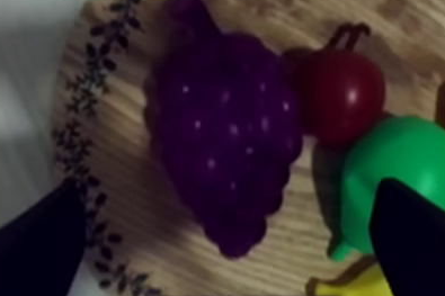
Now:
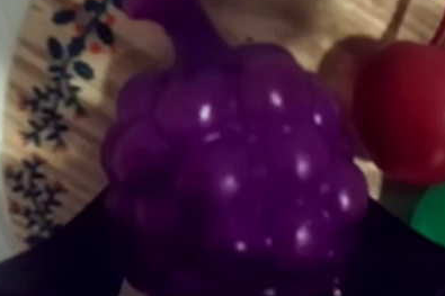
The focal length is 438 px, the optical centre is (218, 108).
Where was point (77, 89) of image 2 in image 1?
[104, 76]
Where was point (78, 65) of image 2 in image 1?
[105, 61]
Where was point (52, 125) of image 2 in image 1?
[87, 100]
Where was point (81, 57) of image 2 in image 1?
[108, 56]
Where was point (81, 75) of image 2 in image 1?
[107, 67]
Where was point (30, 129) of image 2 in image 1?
[72, 103]
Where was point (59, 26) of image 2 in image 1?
[93, 36]
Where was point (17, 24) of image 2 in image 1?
[63, 36]
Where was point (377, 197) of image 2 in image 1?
[307, 153]
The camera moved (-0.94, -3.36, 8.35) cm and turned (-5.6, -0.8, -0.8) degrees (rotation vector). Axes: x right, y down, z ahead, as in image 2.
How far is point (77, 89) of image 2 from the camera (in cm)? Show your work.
Same point in image 1: (104, 76)
Lens distortion: too large to triangulate
Depth ≈ 14.2 cm
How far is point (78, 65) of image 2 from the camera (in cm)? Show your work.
Same point in image 1: (105, 61)
Lens distortion: too large to triangulate
Depth ≈ 14.1 cm
